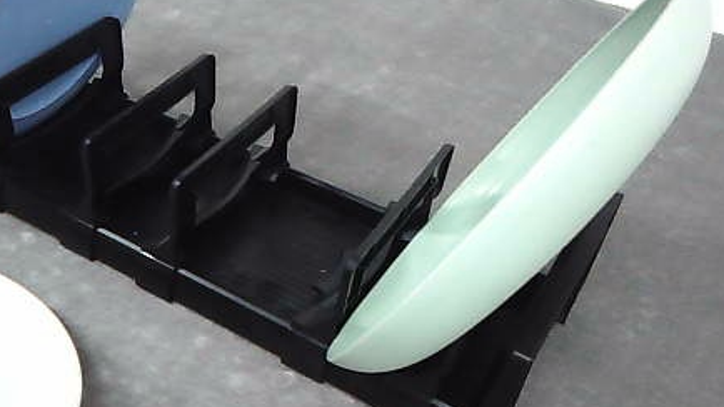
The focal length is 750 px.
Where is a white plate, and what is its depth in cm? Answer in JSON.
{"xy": [573, 150], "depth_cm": 21.4}
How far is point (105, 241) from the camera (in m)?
0.399
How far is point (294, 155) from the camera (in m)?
0.483
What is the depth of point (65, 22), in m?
0.412
